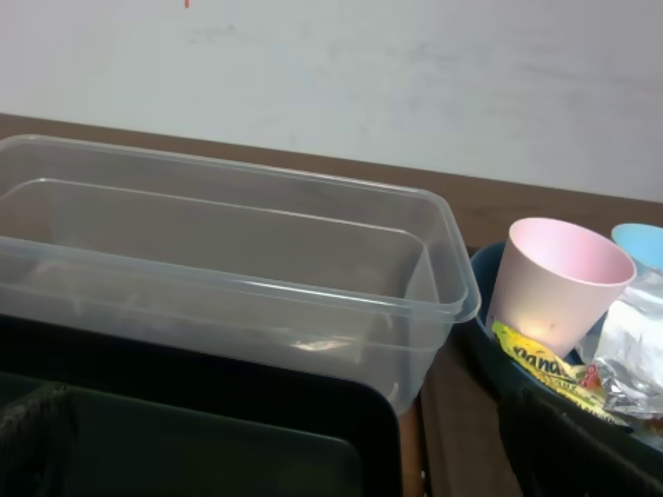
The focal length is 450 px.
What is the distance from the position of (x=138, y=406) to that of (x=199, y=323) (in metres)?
0.070

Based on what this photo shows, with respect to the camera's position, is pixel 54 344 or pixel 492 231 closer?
pixel 54 344

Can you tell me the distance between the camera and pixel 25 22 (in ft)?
1.698

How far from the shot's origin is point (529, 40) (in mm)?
521

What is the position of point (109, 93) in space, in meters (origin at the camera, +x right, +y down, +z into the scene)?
(-0.291, -0.204, 0.563)

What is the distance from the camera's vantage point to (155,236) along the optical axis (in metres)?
0.346

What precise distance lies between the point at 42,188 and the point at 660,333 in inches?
16.90

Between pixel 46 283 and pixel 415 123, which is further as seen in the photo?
pixel 415 123

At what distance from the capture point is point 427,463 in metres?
0.251

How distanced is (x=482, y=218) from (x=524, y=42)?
0.205 metres

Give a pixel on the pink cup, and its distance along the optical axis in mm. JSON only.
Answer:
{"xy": [551, 283], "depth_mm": 275}

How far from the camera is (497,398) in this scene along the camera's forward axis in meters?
0.300

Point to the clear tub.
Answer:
(178, 262)

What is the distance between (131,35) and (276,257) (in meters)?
0.376

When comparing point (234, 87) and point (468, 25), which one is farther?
point (234, 87)

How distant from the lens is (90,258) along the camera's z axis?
0.204 metres

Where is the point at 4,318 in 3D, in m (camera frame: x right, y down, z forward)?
(-0.183, 0.039, 0.235)

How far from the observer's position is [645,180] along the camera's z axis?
609 mm

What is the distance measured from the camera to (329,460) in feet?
0.800
